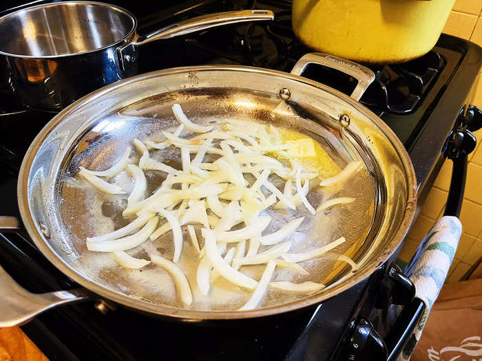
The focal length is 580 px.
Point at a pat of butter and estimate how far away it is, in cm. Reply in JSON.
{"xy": [301, 148], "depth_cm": 58.9}
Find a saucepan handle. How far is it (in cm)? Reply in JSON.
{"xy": [193, 27], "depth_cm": 62.5}
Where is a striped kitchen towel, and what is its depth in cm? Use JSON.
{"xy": [432, 269], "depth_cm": 54.9}
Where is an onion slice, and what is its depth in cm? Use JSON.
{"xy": [125, 240], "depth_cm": 48.4}
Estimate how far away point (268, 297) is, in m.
0.45
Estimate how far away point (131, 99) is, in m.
0.61
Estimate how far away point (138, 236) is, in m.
0.49
